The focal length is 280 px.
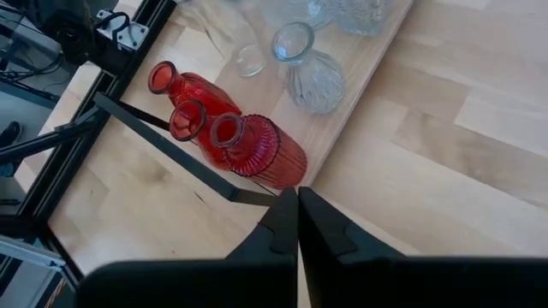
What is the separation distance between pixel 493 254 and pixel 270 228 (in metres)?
0.30

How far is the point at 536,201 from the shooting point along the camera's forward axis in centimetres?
26.1

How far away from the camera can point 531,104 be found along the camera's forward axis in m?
0.28

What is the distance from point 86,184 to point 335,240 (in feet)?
1.94

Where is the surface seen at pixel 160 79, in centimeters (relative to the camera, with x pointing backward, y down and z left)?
(-27.4, -7.3, 11.1)

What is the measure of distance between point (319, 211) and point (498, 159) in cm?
29.2

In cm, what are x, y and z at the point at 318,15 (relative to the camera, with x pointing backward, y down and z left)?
(-35.5, -17.6, -5.9)

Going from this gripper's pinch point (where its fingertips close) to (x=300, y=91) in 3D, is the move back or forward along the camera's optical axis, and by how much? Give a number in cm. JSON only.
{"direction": "forward", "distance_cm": 18.1}

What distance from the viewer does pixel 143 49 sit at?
54.1 centimetres

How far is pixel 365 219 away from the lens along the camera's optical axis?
0.32 meters

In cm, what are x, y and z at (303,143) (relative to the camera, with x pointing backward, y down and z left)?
(-32.4, -1.2, -3.5)

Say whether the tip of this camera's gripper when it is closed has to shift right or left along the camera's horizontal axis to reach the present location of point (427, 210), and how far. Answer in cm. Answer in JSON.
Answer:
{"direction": "right", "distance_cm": 15.4}

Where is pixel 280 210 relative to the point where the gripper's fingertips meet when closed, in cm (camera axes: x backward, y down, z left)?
(2.8, -0.2, 0.8)

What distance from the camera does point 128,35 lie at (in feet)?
1.76

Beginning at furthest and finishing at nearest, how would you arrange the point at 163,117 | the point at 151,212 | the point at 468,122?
the point at 163,117 > the point at 151,212 > the point at 468,122

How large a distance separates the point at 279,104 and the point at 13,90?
181.7 cm

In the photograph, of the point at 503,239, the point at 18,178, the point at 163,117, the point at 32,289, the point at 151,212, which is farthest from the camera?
the point at 32,289

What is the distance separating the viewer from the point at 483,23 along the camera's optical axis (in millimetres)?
317

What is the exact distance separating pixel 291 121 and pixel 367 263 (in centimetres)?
28.9

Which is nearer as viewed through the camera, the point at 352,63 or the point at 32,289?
the point at 352,63

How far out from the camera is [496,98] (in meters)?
0.29

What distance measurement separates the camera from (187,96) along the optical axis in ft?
0.93

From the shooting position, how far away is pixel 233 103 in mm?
329

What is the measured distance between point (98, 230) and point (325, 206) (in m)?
0.52

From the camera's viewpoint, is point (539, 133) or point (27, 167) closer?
point (539, 133)

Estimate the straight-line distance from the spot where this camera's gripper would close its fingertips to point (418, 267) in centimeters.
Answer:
7.2

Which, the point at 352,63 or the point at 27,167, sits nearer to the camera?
the point at 352,63
